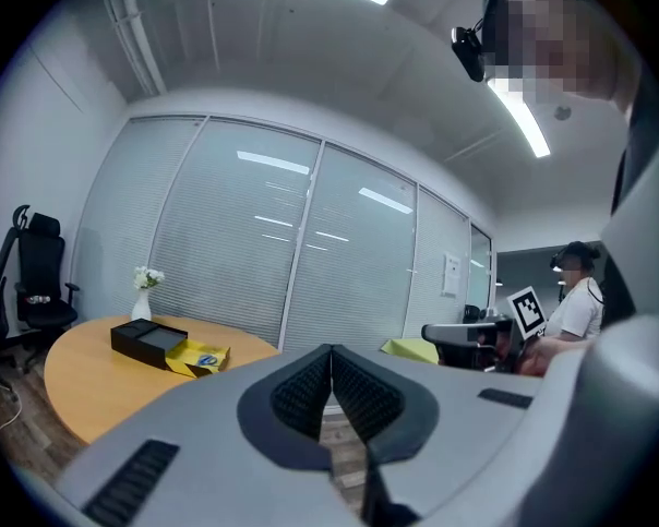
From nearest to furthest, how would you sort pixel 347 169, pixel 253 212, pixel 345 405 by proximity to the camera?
pixel 345 405, pixel 253 212, pixel 347 169

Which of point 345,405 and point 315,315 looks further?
point 315,315

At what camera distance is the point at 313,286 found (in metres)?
1.21

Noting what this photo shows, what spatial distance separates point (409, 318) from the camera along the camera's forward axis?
1.48 metres

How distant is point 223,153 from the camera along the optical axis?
3.445ft

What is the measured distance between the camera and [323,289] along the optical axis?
48.40 inches

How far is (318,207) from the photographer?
1266 millimetres

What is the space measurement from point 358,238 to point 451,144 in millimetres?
2476

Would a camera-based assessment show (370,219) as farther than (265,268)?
Yes

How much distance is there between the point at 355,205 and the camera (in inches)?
54.17

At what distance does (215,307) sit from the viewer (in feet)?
3.21

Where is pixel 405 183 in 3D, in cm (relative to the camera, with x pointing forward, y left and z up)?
(160.8, -82.4, 86.5)

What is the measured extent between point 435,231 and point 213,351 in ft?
7.18

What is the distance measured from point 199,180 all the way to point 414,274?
6.738ft

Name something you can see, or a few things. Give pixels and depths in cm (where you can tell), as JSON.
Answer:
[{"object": "yellow tray", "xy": [199, 360], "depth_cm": 47.4}, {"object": "box", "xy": [146, 339]}]

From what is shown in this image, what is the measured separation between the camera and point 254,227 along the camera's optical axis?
110.8 cm

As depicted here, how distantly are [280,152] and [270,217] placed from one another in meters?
0.61

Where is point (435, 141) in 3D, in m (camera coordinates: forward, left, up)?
(1.872, -1.576, 1.805)
